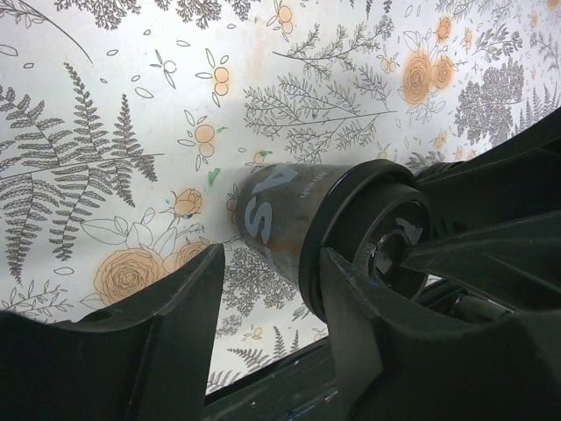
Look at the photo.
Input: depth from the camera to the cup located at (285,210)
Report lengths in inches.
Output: 6.9 inches.
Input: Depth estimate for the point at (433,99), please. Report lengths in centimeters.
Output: 33.4 centimeters.
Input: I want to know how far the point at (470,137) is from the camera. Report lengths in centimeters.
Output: 39.1 centimeters.
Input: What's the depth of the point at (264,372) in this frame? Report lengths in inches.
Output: 11.7 inches.
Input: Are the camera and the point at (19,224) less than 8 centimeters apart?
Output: No.
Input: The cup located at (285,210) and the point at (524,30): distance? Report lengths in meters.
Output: 0.426 meters.
